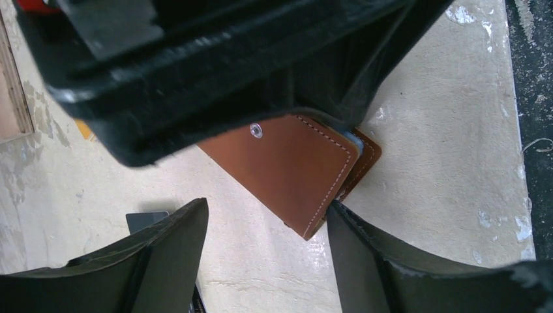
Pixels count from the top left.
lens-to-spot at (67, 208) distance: 0.309 metres
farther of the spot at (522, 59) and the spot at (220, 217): The spot at (220, 217)
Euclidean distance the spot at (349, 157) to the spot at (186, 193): 0.154 metres
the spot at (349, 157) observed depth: 0.119 metres
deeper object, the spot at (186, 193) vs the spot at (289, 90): The spot at (186, 193)
